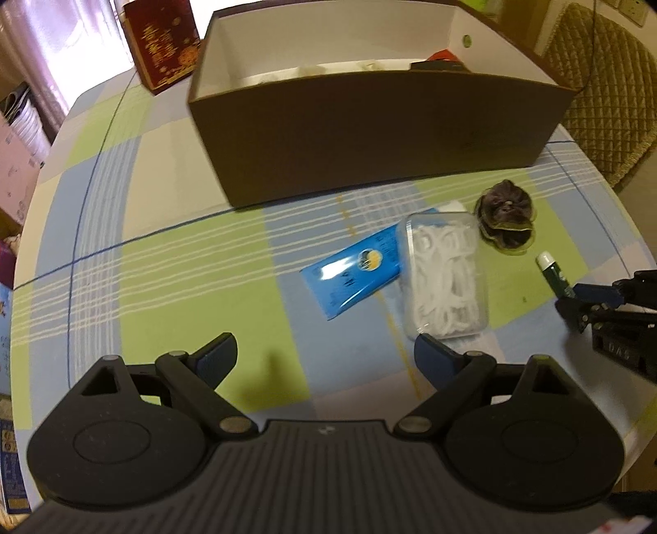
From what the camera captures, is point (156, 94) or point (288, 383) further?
point (156, 94)

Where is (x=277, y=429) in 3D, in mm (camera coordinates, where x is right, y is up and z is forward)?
(-10, -36, 58)

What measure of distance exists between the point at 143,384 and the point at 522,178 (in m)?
0.369

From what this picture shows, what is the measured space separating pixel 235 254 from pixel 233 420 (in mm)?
199

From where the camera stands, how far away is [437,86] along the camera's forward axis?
0.593 feet

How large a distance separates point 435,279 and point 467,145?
0.140 metres

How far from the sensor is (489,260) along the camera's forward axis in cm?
23.9

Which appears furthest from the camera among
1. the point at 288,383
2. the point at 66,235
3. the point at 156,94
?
the point at 156,94

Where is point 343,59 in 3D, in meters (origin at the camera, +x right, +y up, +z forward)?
(0.025, 0.295, 0.374)

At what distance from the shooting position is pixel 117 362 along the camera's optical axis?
7.9 centimetres

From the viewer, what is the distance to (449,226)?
0.198 meters

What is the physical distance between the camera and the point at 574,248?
241 millimetres

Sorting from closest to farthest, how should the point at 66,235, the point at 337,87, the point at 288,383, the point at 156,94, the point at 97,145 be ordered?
the point at 337,87 < the point at 288,383 < the point at 66,235 < the point at 97,145 < the point at 156,94

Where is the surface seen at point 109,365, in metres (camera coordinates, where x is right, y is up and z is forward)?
(-0.070, -0.033, 0.076)

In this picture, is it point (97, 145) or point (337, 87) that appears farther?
point (97, 145)

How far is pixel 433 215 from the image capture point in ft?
0.649

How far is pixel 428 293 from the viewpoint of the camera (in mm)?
192

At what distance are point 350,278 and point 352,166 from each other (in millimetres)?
94

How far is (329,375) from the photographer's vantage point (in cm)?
20.2

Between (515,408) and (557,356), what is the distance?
208 mm

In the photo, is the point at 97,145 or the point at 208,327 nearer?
the point at 208,327

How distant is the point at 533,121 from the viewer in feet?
0.727

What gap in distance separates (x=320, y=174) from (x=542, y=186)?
254 millimetres
